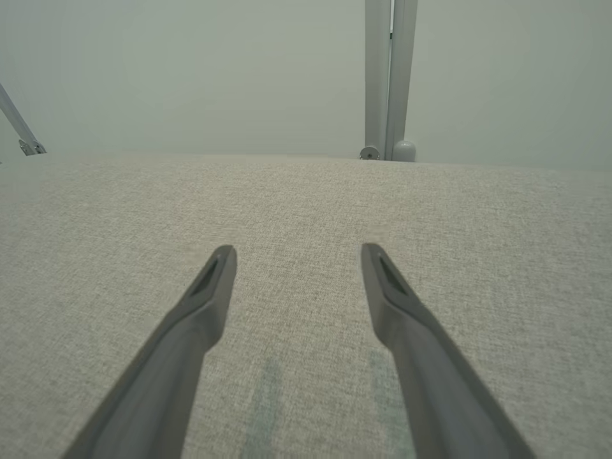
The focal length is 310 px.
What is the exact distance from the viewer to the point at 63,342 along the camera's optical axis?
0.161m

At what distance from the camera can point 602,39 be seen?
0.404m

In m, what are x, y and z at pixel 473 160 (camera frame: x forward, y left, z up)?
(0.559, -0.288, 0.119)

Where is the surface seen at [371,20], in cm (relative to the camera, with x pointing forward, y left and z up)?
(46.3, -9.6, 30.9)

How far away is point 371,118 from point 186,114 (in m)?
0.393

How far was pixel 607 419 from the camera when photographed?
0.116 m

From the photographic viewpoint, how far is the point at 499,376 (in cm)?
13.2

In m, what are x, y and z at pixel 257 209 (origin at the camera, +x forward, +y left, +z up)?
(0.241, 0.038, 0.015)

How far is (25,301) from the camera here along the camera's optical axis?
18.8 cm

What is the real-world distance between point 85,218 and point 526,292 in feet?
1.038

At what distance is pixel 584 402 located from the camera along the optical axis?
122 mm

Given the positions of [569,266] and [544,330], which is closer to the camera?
[544,330]

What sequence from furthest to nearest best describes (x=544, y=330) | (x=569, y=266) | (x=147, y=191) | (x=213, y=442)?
1. (x=147, y=191)
2. (x=569, y=266)
3. (x=544, y=330)
4. (x=213, y=442)

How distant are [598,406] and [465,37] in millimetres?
487

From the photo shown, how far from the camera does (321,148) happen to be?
24.34 inches

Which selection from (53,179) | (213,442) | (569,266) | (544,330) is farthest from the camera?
(53,179)

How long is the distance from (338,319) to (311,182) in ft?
0.464

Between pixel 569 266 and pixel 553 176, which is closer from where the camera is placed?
pixel 569 266

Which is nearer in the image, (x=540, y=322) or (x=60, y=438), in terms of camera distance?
(x=60, y=438)

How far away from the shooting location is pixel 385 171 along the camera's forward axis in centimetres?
27.8

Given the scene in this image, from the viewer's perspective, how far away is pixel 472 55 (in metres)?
0.462

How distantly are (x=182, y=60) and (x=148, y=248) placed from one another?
524 millimetres

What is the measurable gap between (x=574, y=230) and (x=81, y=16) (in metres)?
0.846
